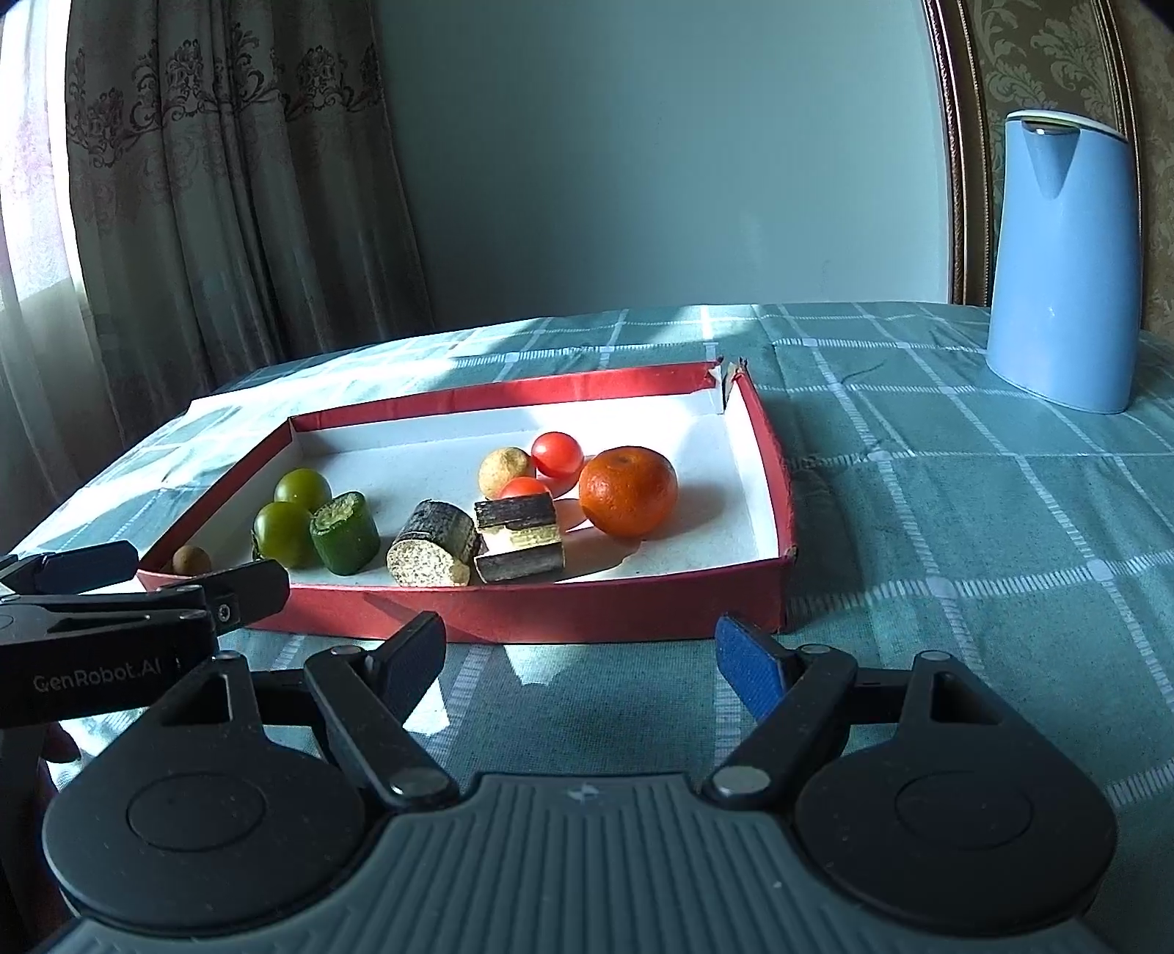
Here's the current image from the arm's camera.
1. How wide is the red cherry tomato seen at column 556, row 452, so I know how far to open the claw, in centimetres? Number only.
2.7
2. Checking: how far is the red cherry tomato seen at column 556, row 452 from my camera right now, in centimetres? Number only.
28.5
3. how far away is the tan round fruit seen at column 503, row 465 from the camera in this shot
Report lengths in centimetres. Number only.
27.2
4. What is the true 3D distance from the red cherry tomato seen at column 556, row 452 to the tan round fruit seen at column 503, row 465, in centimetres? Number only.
3.0
